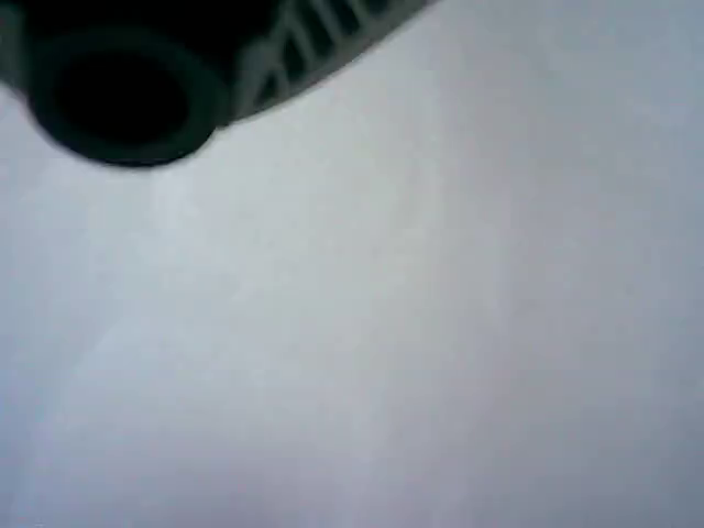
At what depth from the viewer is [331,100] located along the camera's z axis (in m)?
0.188

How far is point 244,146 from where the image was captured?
195 mm

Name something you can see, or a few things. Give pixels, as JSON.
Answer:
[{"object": "black sleeve", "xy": [121, 99]}]

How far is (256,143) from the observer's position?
0.639ft
